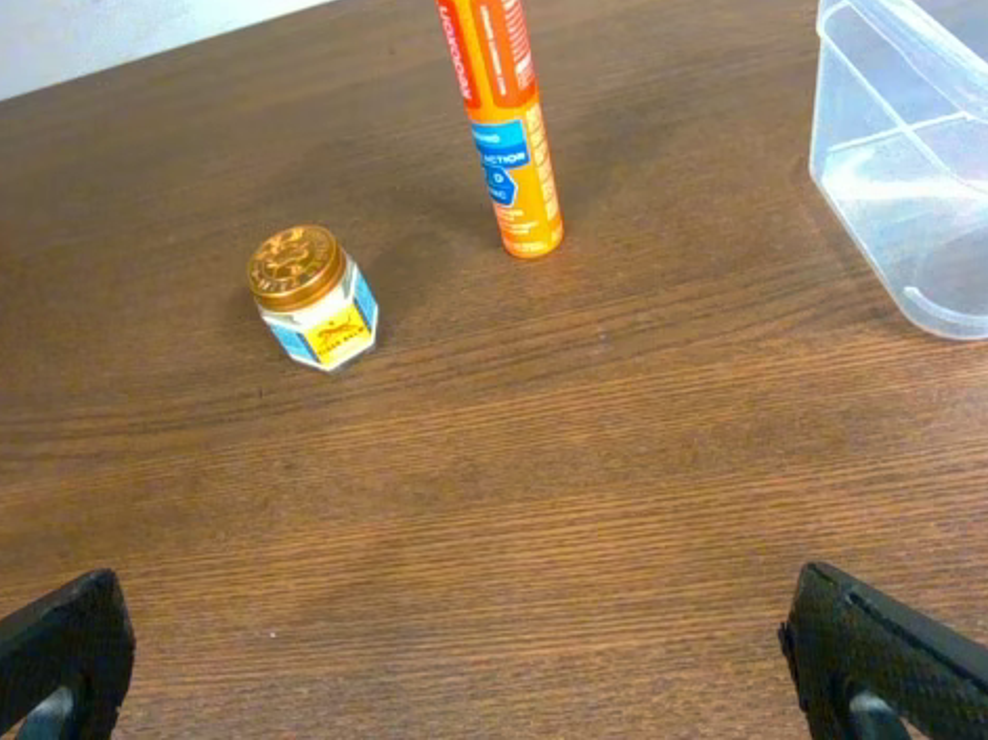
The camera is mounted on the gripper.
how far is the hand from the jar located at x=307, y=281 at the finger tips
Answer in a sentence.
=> The gap between the jaw tips and the jar located at x=307, y=281 is about 7.4 inches.
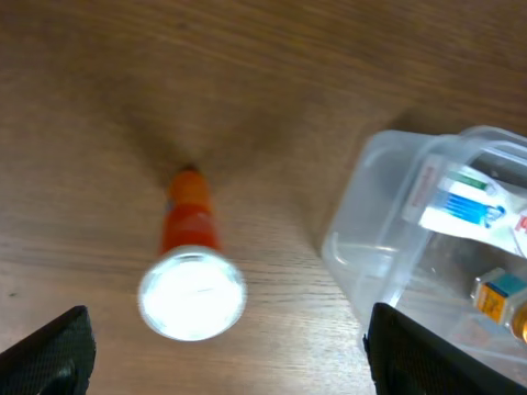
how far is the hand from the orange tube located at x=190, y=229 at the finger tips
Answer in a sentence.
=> The gap between the jaw tips and the orange tube located at x=190, y=229 is about 2.2 inches.
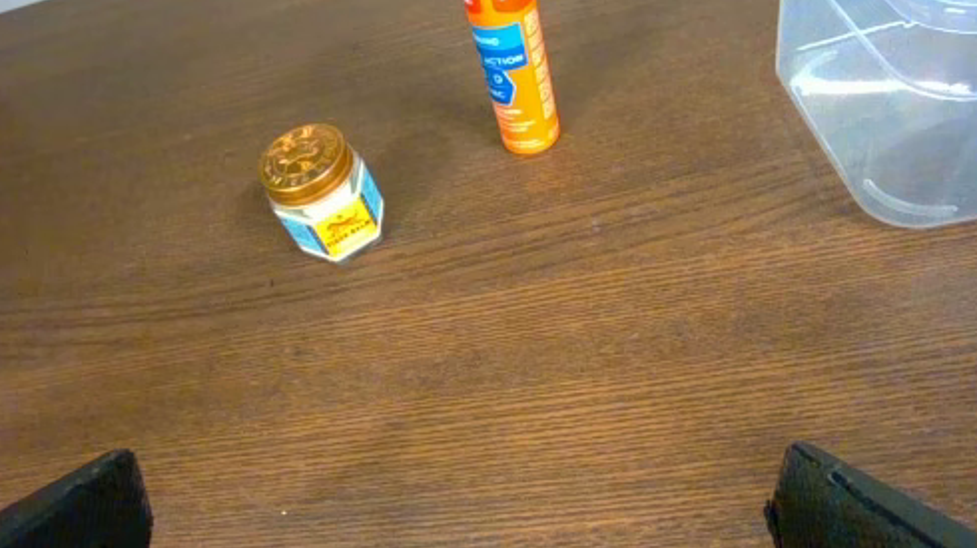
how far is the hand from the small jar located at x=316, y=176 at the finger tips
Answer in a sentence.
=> The gap between the jaw tips and the small jar located at x=316, y=176 is about 7.4 inches.
